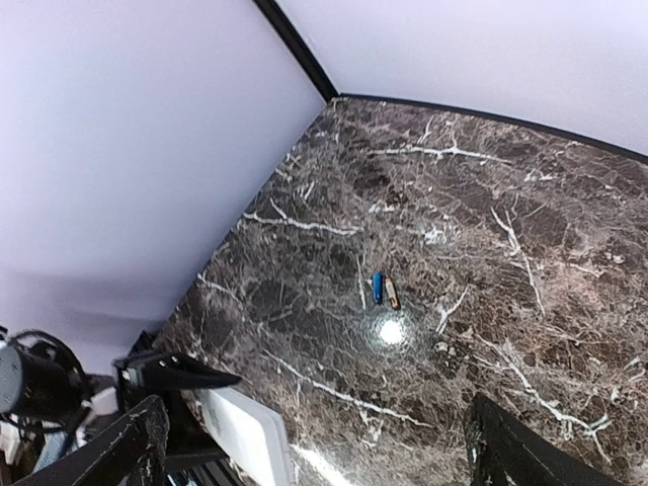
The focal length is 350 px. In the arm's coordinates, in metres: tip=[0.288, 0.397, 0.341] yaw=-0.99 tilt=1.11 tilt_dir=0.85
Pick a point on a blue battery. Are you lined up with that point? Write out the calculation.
Blue battery: at (377, 275)
Going straight down, the gripper lands at: (453, 432)
Gap right in the picture ≈ -0.075 m
Gap up in the picture ≈ 0.223 m
Picture right, in the arm's axes = (cos(yaw), sin(yaw)) = (cos(-0.99), sin(-0.99)) = (0.549, -0.836)
Picture up, in the arm's axes = (-sin(yaw), cos(yaw)) = (0.836, 0.549)
Move = gap right * picture right + gap up * picture up = -0.075 * (0.549, -0.836) + 0.223 * (0.836, 0.549) = (0.145, 0.185) m
Goal = tip + move = (0.288, 0.397) + (0.145, 0.185) = (0.433, 0.582) m
Length of the move = sqrt(0.145^2 + 0.185^2) = 0.235 m
Lined up (within 0.02 m)? 0.235 >= 0.02, so no
